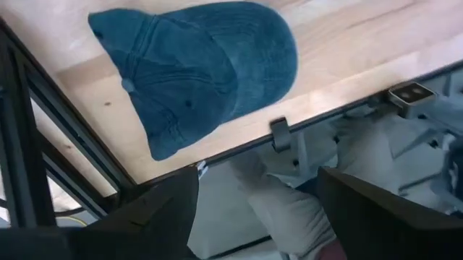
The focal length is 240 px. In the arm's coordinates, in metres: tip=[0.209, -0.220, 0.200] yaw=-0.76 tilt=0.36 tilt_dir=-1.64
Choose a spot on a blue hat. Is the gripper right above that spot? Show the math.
Blue hat: at (205, 57)
Spot straight below the gripper: (207, 63)
Gap right in the image ~ -0.001 m
Gap up in the image ~ 0.006 m
Image right, in the arm's axes = (cos(yaw), sin(yaw)) = (cos(-0.76), sin(-0.76)) = (0.725, -0.689)
Image up, in the arm's axes = (-sin(yaw), cos(yaw)) = (0.689, 0.725)
Move = gap right * image right + gap up * image up = -0.001 * (0.725, -0.689) + 0.006 * (0.689, 0.725) = (0.003, 0.005) m
Target = tip + move = (0.209, -0.220) + (0.003, 0.005) = (0.212, -0.215) m
Length of the move = sqrt(0.003**2 + 0.005**2) = 0.006 m
Lined up (within 0.02 m)? 0.006 < 0.02, so yes
